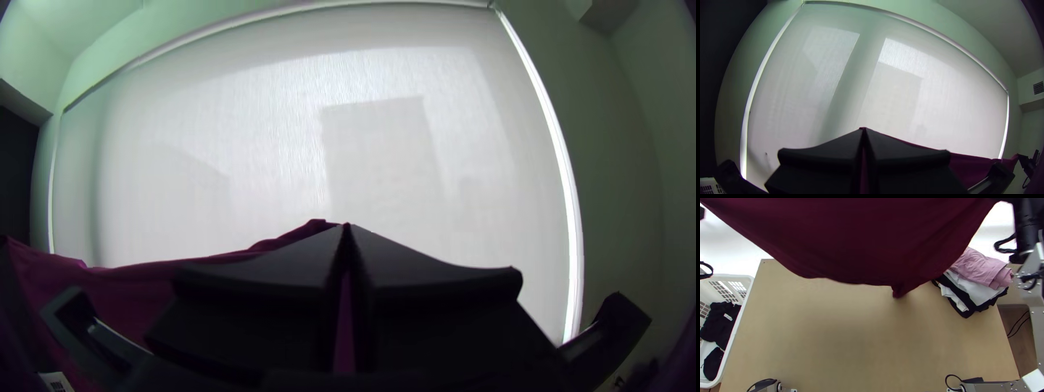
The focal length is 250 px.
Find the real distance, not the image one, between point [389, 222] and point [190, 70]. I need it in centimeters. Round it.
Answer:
64 cm
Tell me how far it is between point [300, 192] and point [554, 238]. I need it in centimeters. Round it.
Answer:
64 cm
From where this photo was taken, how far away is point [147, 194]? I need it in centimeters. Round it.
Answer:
48 cm
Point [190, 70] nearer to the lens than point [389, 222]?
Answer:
No
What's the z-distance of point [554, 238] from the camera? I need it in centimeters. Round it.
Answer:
46 cm
